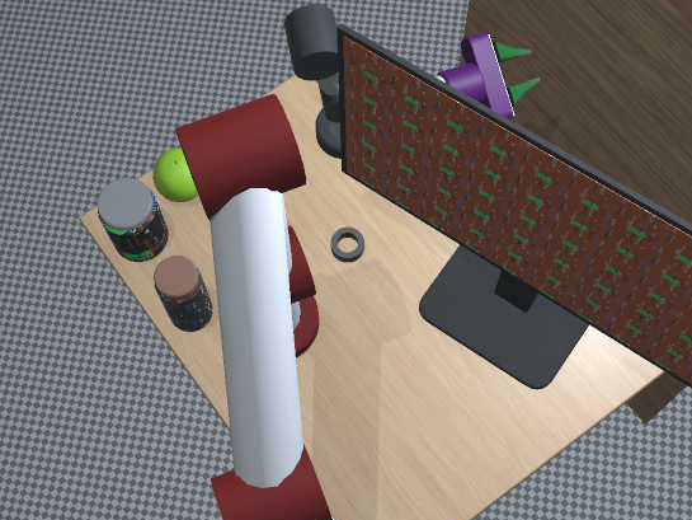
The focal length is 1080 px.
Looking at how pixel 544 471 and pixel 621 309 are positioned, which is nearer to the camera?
pixel 621 309

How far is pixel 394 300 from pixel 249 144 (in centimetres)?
61.7

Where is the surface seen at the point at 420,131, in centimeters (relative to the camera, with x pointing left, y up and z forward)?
(-8.9, 15.3, 129.5)

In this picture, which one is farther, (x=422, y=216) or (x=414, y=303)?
(x=414, y=303)

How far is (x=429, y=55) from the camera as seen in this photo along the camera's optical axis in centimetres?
286.2

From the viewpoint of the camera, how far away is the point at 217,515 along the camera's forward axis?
2419 mm

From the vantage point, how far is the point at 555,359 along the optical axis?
155.9cm

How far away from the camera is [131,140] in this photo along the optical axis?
278.1 cm

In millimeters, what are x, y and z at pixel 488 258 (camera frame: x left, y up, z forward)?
(-193, 2, 1481)

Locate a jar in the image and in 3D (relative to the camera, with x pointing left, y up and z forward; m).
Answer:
[132,219], at (0.303, 0.058, 1.518)

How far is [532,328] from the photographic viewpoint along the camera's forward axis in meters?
1.576

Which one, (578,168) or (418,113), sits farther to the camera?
(418,113)

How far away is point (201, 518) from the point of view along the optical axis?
2.418 meters

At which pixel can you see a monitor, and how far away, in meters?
(551,239), 1.319 meters

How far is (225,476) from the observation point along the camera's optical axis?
1.120 meters

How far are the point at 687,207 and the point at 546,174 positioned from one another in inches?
26.21

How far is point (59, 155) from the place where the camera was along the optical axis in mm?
2767

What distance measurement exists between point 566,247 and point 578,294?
4.37 inches

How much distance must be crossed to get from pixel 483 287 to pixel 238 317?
2.010 feet
